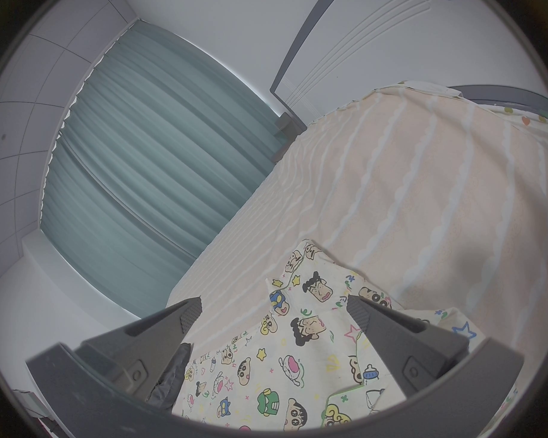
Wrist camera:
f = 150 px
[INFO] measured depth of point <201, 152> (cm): 128.4
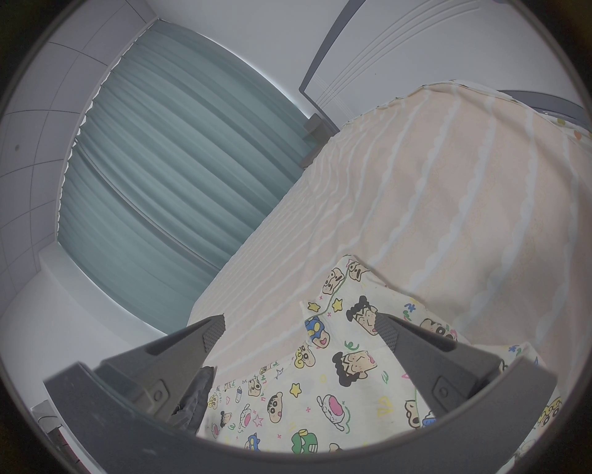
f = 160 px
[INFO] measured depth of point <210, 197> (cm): 131.2
